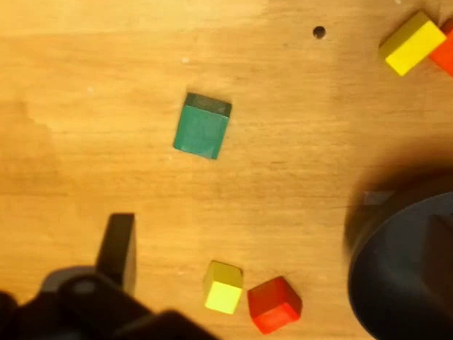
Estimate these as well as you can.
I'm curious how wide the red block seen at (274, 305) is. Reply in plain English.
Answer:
The red block seen at (274, 305) measures 49 millimeters across.
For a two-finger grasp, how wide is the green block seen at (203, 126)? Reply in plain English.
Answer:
The real-world width of the green block seen at (203, 126) is close to 37 millimeters.
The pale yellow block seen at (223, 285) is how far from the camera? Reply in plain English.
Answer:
The z-distance from the camera to the pale yellow block seen at (223, 285) is 493 millimeters.
